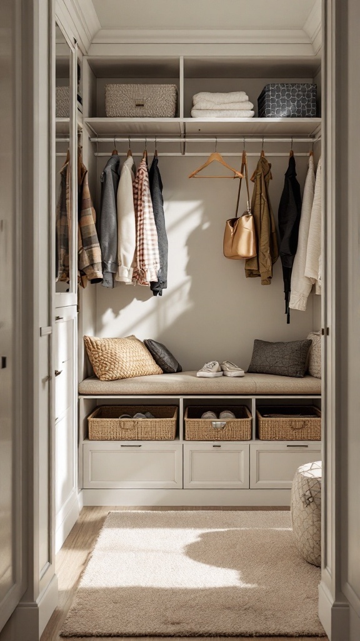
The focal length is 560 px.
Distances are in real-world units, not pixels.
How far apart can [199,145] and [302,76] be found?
0.85 metres

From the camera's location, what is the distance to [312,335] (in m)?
3.74

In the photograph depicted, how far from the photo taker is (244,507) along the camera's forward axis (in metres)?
3.29

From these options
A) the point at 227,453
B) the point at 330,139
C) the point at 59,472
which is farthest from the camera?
the point at 227,453

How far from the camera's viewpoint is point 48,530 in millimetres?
2088

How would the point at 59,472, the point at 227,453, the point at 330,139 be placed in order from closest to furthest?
the point at 330,139 < the point at 59,472 < the point at 227,453

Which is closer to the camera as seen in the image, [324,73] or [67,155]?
[324,73]

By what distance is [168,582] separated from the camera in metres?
2.32

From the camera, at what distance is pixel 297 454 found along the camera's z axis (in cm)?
332

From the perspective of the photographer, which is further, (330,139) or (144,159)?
(144,159)

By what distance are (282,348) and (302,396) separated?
41 cm

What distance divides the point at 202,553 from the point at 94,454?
0.99 m

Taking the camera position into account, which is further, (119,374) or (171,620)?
(119,374)

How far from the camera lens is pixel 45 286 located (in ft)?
6.88

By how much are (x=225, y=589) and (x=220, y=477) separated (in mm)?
1077

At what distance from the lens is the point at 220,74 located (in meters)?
3.79

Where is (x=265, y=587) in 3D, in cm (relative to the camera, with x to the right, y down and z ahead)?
(35, 108, 227)

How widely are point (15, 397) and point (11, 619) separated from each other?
29.3 inches

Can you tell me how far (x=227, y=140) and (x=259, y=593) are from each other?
8.94 feet

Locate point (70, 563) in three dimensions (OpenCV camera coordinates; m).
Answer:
(-0.50, 1.11, 2.54)

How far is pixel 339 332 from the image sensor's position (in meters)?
1.91

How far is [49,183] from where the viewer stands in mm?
2104

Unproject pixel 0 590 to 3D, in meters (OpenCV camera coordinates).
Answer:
(-0.54, 0.82, 1.70)
